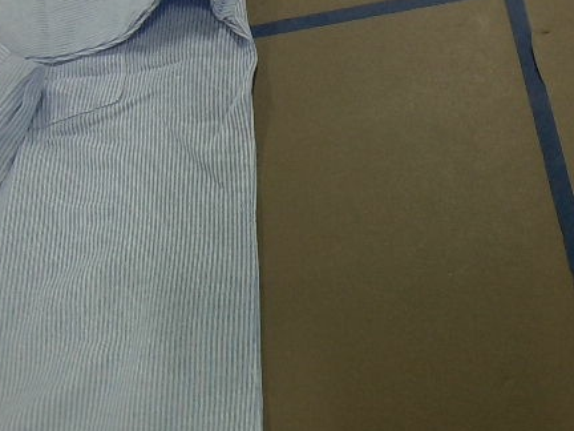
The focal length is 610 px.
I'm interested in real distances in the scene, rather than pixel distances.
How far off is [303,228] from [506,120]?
0.397 ft

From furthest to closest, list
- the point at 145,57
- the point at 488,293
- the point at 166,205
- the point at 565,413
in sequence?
1. the point at 145,57
2. the point at 166,205
3. the point at 488,293
4. the point at 565,413

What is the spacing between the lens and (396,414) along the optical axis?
0.274 meters

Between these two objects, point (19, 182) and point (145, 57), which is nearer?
point (19, 182)

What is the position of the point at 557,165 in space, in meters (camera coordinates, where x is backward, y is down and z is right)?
(-0.308, -0.025, 0.136)

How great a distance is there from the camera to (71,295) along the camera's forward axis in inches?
12.89

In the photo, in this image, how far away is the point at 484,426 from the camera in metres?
0.265

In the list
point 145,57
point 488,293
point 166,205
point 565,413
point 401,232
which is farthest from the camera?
point 145,57

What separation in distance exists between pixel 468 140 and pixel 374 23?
3.76 inches

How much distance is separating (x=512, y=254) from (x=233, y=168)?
0.154 metres

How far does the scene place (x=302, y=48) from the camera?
369 millimetres

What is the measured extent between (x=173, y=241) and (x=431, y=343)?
144mm

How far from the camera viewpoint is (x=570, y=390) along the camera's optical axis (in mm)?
264

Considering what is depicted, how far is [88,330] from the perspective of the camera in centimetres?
32.1

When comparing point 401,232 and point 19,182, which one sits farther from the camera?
point 19,182

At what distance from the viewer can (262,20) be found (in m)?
0.384

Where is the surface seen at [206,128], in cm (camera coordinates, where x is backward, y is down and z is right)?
(-35.8, -5.0, -4.6)

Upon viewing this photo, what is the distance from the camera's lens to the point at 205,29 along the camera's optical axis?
1.257 ft

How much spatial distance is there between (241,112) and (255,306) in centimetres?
11.4

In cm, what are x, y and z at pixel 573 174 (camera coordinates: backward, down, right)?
(-30.5, -2.0, 14.3)

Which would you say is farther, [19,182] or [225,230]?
[19,182]

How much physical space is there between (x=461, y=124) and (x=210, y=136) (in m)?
0.139

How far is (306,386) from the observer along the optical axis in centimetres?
28.7
